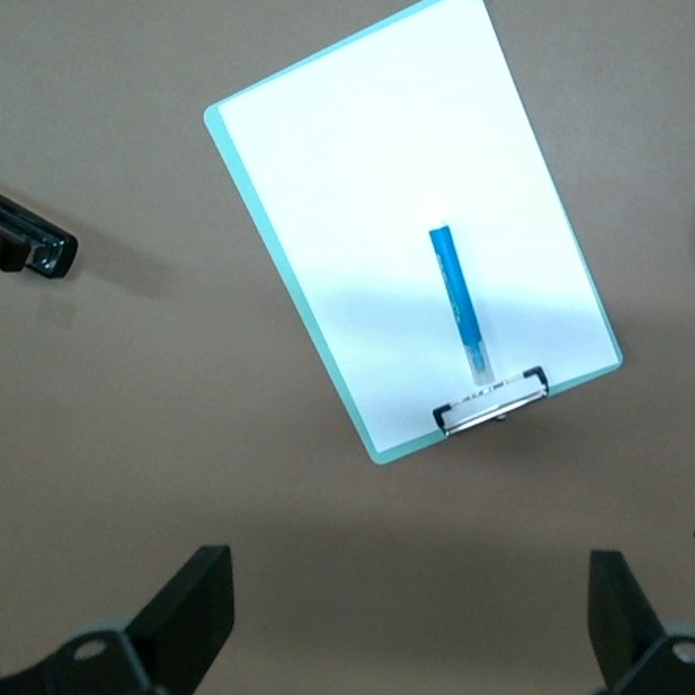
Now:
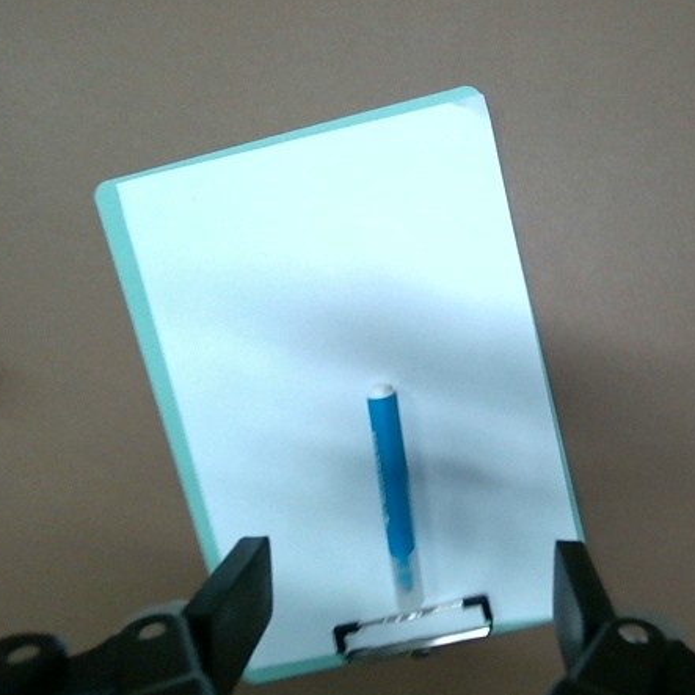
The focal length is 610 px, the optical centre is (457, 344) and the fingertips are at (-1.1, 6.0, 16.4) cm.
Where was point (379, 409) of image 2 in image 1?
[439, 236]
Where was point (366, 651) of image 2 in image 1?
[459, 424]
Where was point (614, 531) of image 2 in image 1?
[626, 303]
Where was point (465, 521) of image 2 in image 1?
[515, 314]
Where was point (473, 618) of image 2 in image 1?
[532, 386]
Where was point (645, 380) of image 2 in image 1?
[632, 185]
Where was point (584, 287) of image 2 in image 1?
[574, 121]
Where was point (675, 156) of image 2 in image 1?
[627, 5]
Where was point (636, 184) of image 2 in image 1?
[601, 33]
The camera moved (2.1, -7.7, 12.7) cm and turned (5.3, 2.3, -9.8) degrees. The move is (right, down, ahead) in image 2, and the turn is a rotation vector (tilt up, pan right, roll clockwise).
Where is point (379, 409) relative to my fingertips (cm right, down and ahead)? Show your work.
Match in image 1: (439, 236)
Lens distortion: small
With the camera's turn undone = (439, 236) rotated by (-5.3, -2.3, 9.8) degrees = (429, 290)
Parallax in y = 290 - 409 = -119 px
Pixels from centre = 290 - 344 = -54 px
Depth = (focal length · move down - pixels from centre · move ahead) / parallax = (610 · (-7.7) - (-54) · 12.7) / (-119) = (-4697 - (-685.8)) / (-119) = -4011.2 / (-119) = 33.7 cm
Right of the camera = (x - centre x) · depth / focal length = (379 - 457) · 33.7 / 610 = -4.3 cm
Down from the camera = (y - centre y) · depth / focal length = (409 - 344) · 33.7 / 610 = 3.6 cm
Offset = (right, down, depth) - fingertips = (-4.3, 3.6, 33.7) - (-1.1, 6.0, 16.4) = (-3.2, -2.4, 17.3) cm
If I closed now, would that point be between the fingertips? no
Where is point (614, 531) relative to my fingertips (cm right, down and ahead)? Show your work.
Match in image 1: (626, 303)
Lens distortion: small
With the camera's turn undone = (626, 303) rotated by (-5.3, -2.3, 9.8) degrees = (600, 386)
Parallax in y = 386 - 531 = -145 px
Pixels from centre = 386 - 344 = 42 px
Depth = (focal length · move down - pixels from centre · move ahead) / parallax = (610 · (-7.7) - 42 · 12.7) / (-145) = (-4697 - 533.4) / (-145) = -5230.4 / (-145) = 36.1 cm
Right of the camera = (x - centre x) · depth / focal length = (614 - 457) · 36.1 / 610 = 9.3 cm
Down from the camera = (y - centre y) · depth / focal length = (531 - 344) · 36.1 / 610 = 11.1 cm
Offset = (right, down, depth) - fingertips = (9.3, 11.1, 36.1) - (-1.1, 6.0, 16.4) = (10.4, 5.1, 19.7) cm
If I closed now, would that point be between the fingertips? no
